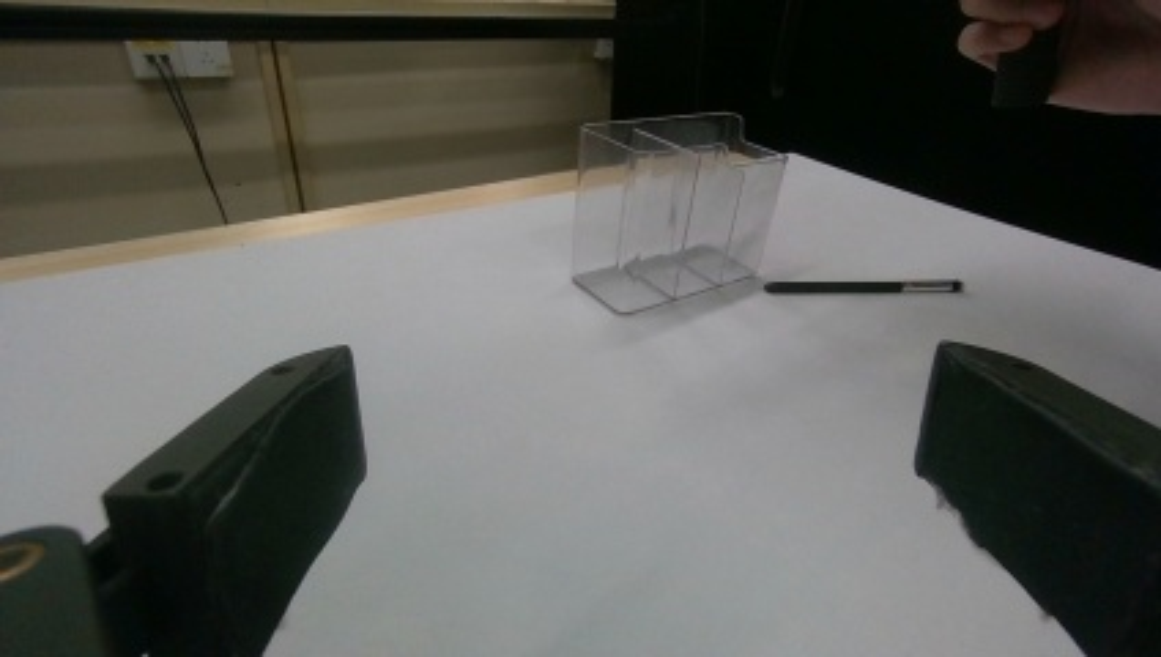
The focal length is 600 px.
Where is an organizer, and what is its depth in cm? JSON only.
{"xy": [680, 184], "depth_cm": 33.2}
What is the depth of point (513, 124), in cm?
167.8
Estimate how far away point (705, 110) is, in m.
1.507
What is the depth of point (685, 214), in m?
0.347
